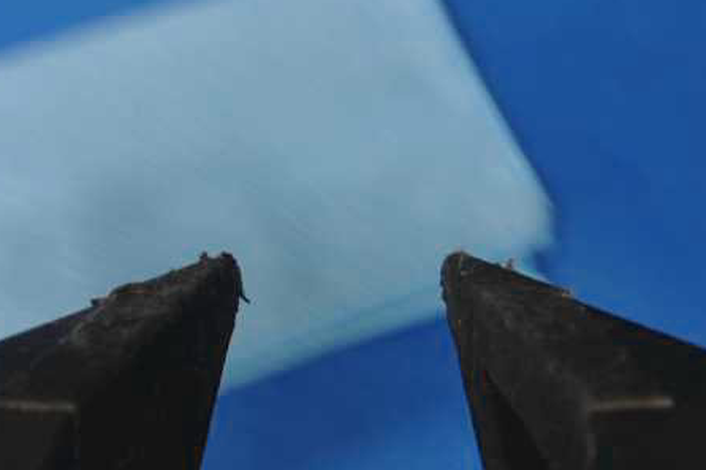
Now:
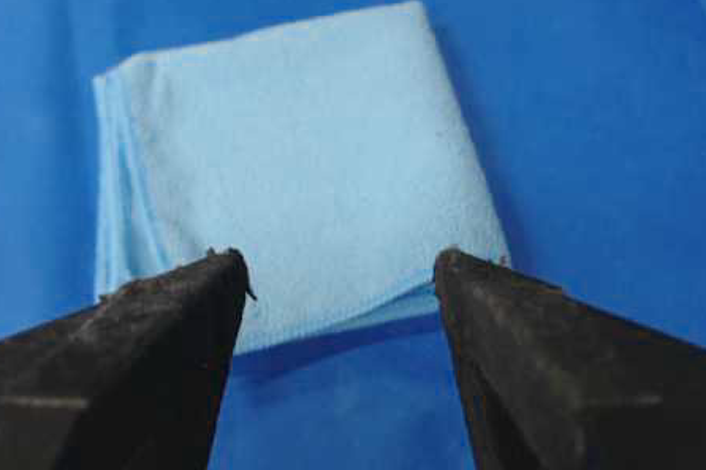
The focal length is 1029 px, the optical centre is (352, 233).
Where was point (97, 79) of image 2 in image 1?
out of view
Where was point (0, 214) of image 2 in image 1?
out of view
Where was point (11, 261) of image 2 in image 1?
out of view
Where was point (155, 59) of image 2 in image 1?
out of view
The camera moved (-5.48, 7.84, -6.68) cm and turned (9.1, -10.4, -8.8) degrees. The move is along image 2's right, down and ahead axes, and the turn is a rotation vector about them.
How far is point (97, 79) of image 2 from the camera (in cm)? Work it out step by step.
Match in image 1: out of view, so can't triangulate
Depth ≈ 43.9 cm
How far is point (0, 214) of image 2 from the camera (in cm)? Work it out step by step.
Match in image 1: out of view, so can't triangulate
Depth ≈ 40.9 cm
